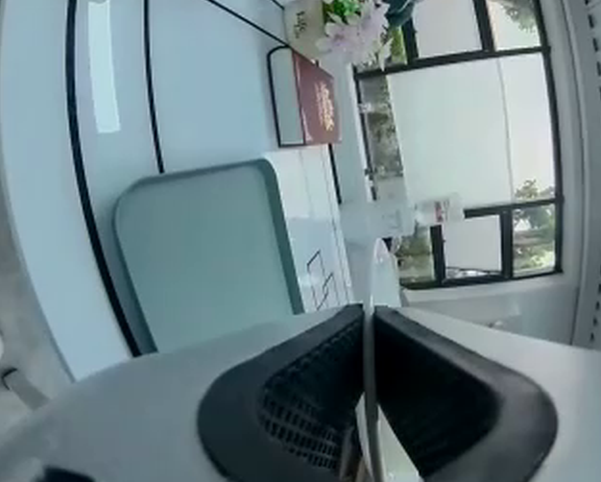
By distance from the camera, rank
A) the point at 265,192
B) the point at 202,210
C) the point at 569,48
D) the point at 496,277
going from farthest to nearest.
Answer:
the point at 496,277, the point at 569,48, the point at 265,192, the point at 202,210

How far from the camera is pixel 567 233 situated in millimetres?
2455

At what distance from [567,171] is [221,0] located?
3518mm

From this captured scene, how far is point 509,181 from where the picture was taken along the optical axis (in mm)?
2611

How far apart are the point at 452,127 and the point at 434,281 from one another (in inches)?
74.33

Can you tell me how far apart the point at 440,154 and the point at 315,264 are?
2.832 meters

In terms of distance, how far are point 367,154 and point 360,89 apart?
0.754m

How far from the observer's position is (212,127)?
0.309 meters

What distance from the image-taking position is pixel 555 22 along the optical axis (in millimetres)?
1578

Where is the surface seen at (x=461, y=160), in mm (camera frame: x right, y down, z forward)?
(1740, -824, 2727)

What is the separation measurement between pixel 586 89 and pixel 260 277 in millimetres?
3284

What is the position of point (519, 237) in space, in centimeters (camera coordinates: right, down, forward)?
(248.7, 7.9, 278.8)

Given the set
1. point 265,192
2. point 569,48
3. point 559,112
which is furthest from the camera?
point 559,112

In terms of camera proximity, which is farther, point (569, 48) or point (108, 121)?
point (569, 48)

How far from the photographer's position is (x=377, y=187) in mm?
3209

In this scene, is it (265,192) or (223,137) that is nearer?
(223,137)

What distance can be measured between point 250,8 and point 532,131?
330.6 centimetres

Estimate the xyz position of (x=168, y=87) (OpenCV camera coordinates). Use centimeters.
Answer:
(-13.3, -13.8, 24.7)

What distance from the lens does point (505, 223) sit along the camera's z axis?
2.788 metres

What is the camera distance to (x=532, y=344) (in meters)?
0.076

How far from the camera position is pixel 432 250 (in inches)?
128.09

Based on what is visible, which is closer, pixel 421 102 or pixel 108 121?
pixel 108 121

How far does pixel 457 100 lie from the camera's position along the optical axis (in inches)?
97.93
